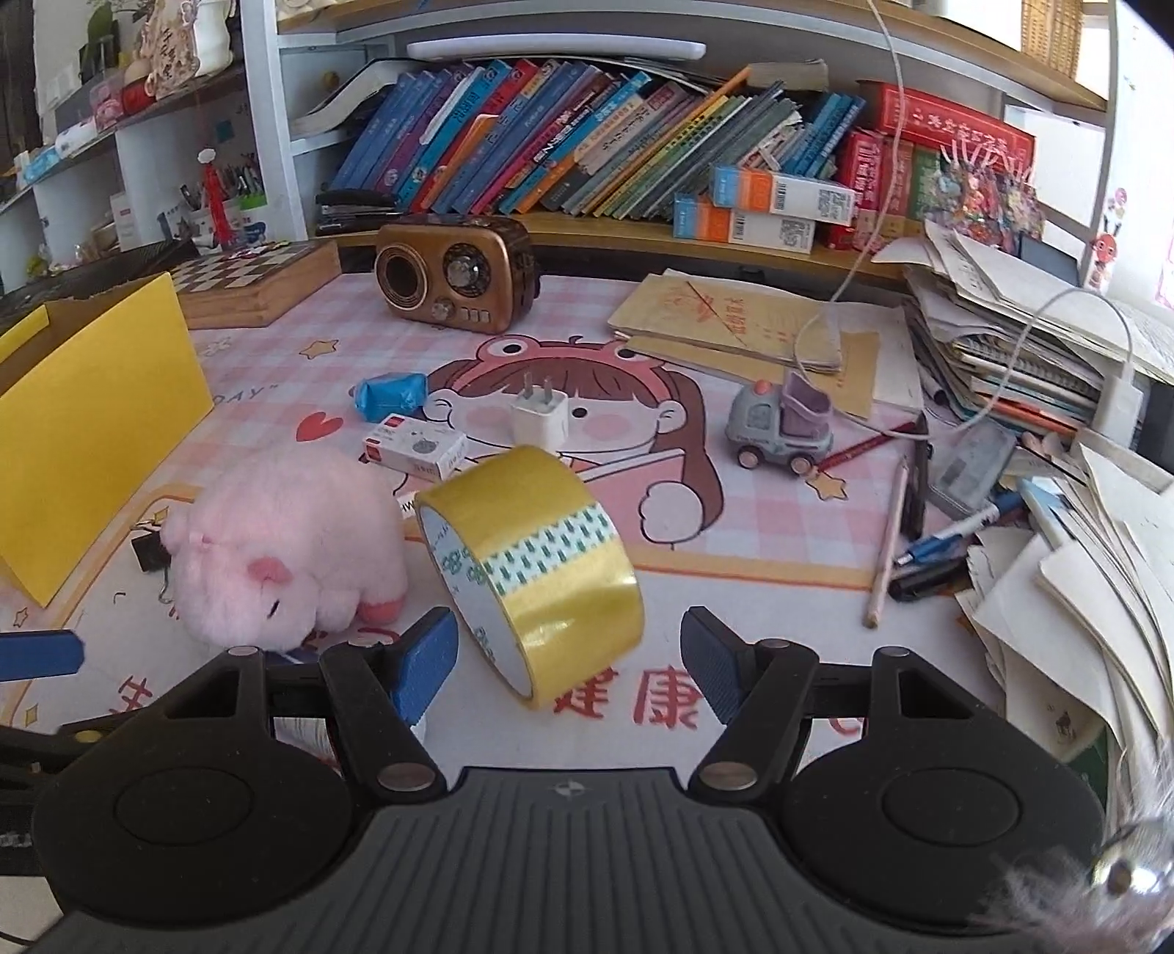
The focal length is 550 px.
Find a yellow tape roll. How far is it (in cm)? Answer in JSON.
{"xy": [532, 561], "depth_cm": 15.4}
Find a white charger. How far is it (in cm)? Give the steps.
Location: (540, 422)
Endpoints: (511, 407), (568, 419)
Size in pixels = √((568 - 511)² + (419 - 407)²) = 58 px
Actual size ≈ 3.3 cm
Depth = focal length × actual size / size in pixels = 550 × 3.3 / 58 = 31.3 cm
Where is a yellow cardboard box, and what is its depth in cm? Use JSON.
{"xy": [103, 385], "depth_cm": 25.3}
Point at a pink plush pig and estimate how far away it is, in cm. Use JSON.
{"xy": [291, 544], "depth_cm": 15.9}
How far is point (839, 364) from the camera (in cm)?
36.5
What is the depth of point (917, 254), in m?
0.366
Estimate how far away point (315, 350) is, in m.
0.421
